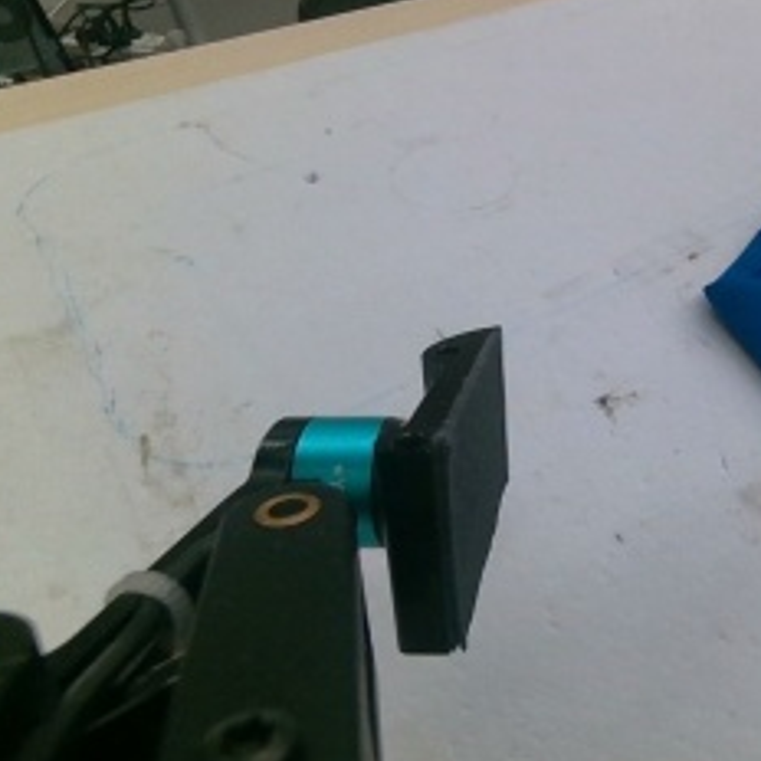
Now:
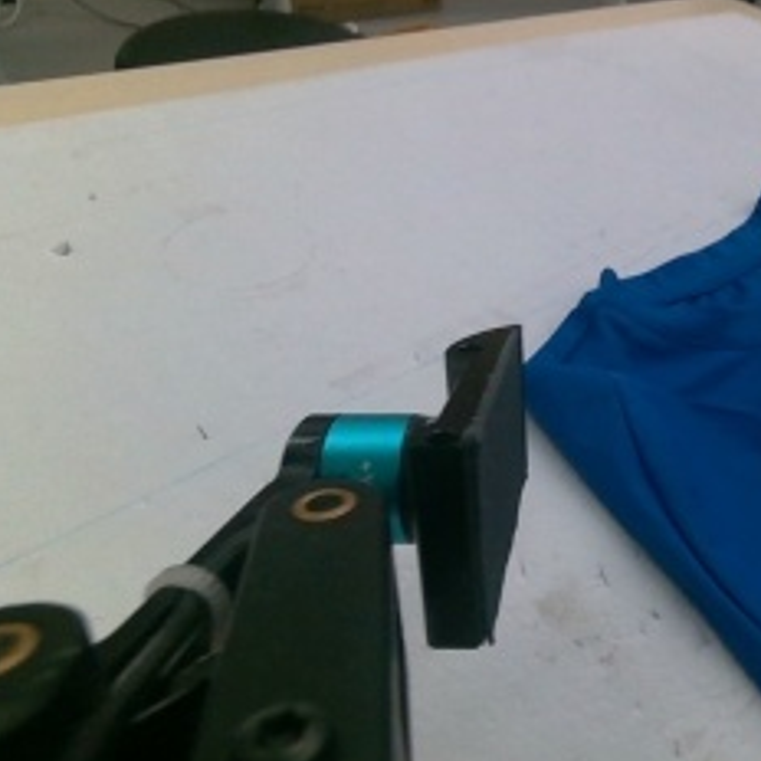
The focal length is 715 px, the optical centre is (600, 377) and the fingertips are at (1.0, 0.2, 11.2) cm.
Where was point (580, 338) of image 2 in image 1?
out of view
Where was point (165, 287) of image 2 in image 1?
[396, 209]
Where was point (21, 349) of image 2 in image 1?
[292, 262]
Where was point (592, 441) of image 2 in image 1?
out of view
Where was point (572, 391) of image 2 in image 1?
out of view
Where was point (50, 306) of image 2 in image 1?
[309, 226]
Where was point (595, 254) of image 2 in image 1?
out of view
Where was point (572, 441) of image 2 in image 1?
out of view
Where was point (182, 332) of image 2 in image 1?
[414, 249]
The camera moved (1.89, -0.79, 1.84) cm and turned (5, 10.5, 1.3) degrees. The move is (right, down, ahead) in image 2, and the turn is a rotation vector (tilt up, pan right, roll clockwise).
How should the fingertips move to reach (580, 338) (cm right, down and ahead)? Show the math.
Match in image 1: out of view, so can't triangulate
Depth: about 24.3 cm
Right of the camera = (x - centre x) * depth / focal length = (580 - 600) * 24.3 / 715 = -0.7 cm
Down from the camera = (y - centre y) * depth / focal length = (338 - 377) * 24.3 / 715 = -1.3 cm
Offset = (right, down, depth) - fingertips = (-0.7, -1.3, 24.3) - (1.0, 0.2, 11.2) = (-1.7, -1.5, 13.1) cm
Would the fingertips close on that exact spot? no
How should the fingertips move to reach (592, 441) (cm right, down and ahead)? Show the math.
Match in image 1: out of view, so can't triangulate
Depth: about 20.7 cm
Right of the camera = (x - centre x) * depth / focal length = (592 - 600) * 20.7 / 715 = -0.2 cm
Down from the camera = (y - centre y) * depth / focal length = (441 - 377) * 20.7 / 715 = 1.9 cm
Offset = (right, down, depth) - fingertips = (-0.2, 1.9, 20.7) - (1.0, 0.2, 11.2) = (-1.2, 1.7, 9.5) cm
Would the fingertips close on that exact spot? no
